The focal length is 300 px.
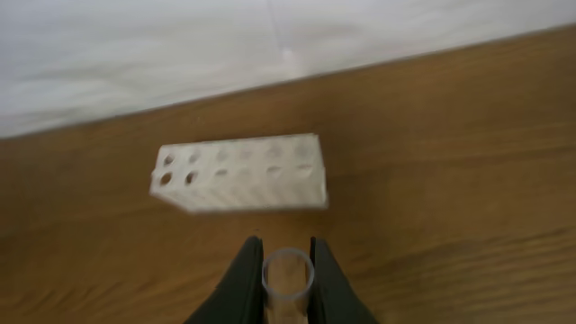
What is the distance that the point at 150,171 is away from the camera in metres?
0.431

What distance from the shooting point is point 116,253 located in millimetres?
389

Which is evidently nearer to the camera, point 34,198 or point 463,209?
point 463,209

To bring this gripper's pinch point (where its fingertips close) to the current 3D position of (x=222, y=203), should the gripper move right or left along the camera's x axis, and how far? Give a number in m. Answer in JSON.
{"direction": "left", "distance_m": 0.080}

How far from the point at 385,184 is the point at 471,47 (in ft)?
0.799

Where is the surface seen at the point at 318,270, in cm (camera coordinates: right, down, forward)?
(0.8, 2.6, 7.2)

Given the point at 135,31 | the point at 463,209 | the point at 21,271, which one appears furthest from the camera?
the point at 21,271

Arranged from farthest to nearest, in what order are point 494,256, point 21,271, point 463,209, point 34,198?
point 34,198 > point 21,271 > point 463,209 > point 494,256

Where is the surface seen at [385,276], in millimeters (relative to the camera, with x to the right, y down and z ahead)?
(106, 120, 316)

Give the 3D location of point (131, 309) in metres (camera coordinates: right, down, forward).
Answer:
(-0.187, 0.175, 0.355)

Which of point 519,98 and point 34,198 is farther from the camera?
point 34,198

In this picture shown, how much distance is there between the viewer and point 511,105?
1.205 ft

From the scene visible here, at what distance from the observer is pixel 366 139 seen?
0.386 metres

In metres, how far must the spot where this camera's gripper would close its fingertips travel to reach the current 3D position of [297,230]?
0.260

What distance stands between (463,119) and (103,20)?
449 mm

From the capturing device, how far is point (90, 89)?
1.426 ft

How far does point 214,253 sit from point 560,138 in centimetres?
43.1

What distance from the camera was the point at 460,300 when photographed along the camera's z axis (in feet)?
0.966

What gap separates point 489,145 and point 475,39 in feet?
0.529

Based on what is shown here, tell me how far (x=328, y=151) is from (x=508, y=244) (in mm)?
219

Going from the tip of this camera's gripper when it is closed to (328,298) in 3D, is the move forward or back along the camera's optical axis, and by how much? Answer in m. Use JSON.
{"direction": "back", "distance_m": 0.038}

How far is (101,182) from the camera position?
0.441 m

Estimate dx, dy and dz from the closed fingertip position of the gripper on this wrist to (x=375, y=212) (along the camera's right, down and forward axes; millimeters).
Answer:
(104, 26, 246)

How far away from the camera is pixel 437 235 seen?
0.323 meters

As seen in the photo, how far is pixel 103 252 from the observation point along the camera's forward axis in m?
0.393

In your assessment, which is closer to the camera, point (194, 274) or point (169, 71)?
point (194, 274)

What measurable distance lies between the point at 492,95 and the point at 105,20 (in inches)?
19.01
